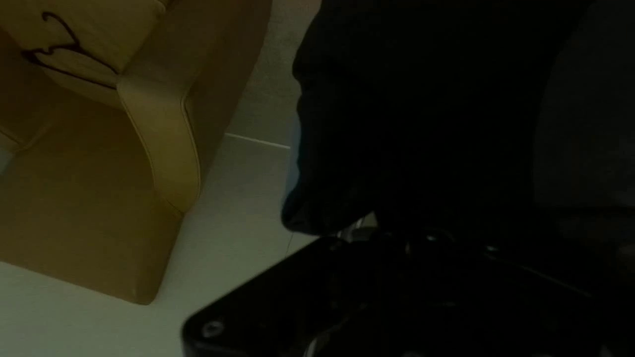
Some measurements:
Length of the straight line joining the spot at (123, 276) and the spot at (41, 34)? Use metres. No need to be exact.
It's about 0.69 metres.

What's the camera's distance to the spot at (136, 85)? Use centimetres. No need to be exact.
Its depth is about 61 centimetres.

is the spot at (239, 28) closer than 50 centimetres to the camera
no

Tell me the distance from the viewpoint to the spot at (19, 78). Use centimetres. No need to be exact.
Around 102 centimetres.

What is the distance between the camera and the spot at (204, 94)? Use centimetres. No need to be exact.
68 centimetres.

